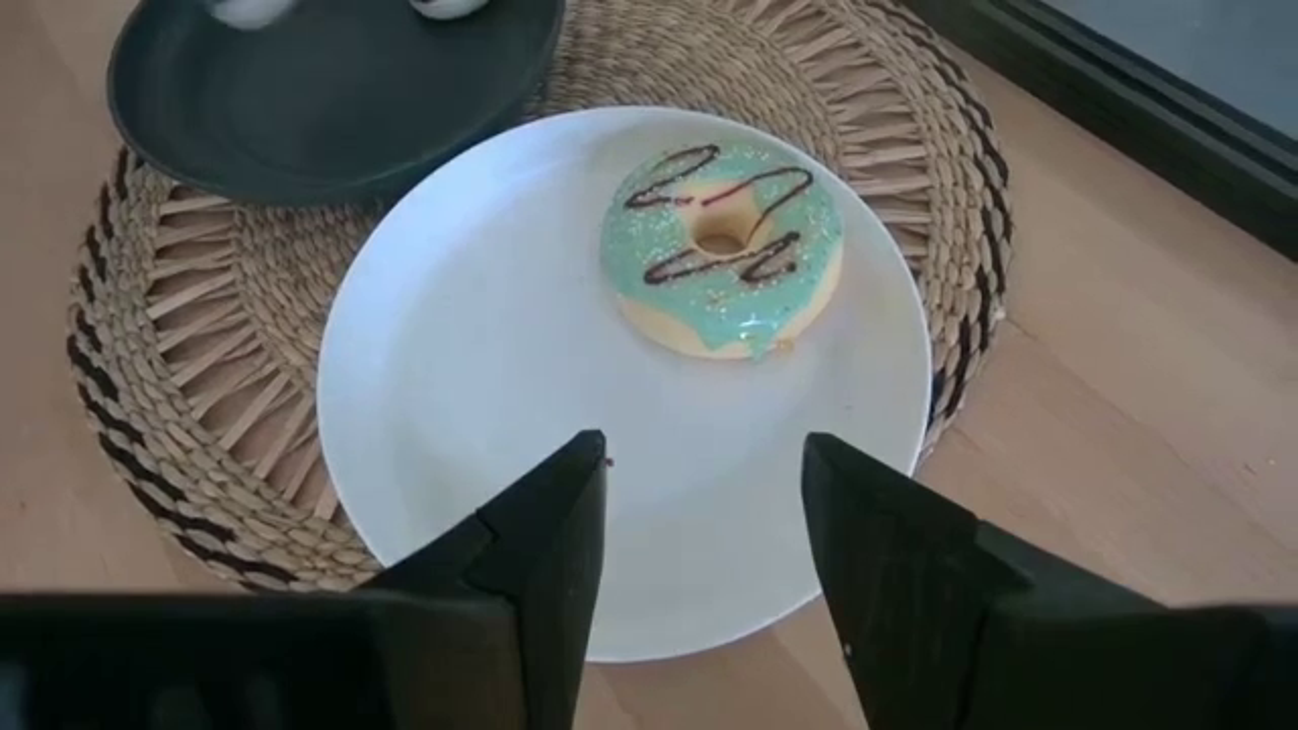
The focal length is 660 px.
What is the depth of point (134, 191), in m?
0.282
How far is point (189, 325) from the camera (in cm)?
25.2
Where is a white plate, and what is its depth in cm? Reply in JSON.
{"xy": [483, 355], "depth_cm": 23.2}
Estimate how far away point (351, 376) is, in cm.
21.8
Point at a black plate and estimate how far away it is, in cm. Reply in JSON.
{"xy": [305, 112], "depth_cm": 28.9}
